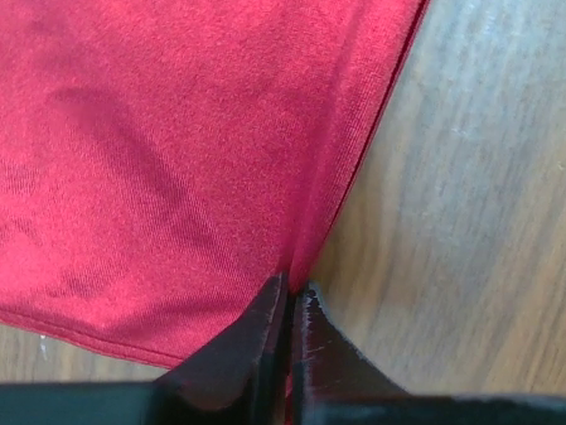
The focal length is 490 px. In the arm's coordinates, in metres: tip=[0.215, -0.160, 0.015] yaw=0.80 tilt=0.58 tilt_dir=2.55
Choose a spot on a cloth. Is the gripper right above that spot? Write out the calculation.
Cloth: pixel (151, 83)
Where the gripper would land: (295, 285)
Gap right in the picture ≈ -0.038 m
Gap up in the picture ≈ 0.059 m
Picture right, in the arm's axes = (cos(yaw), sin(yaw)) = (cos(0.80), sin(0.80)) = (0.697, 0.717)
Picture up, in the arm's axes = (-sin(yaw), cos(yaw)) = (-0.717, 0.697)
Move = gap right * picture right + gap up * picture up = -0.038 * (0.697, 0.717) + 0.059 * (-0.717, 0.697) = (-0.069, 0.014) m
Target = tip + move = (0.215, -0.160) + (-0.069, 0.014) = (0.146, -0.146) m
Length of the move = sqrt((-0.069)^2 + 0.014^2) = 0.070 m
Lined up (within 0.02 m)? 0.070 >= 0.02, so no
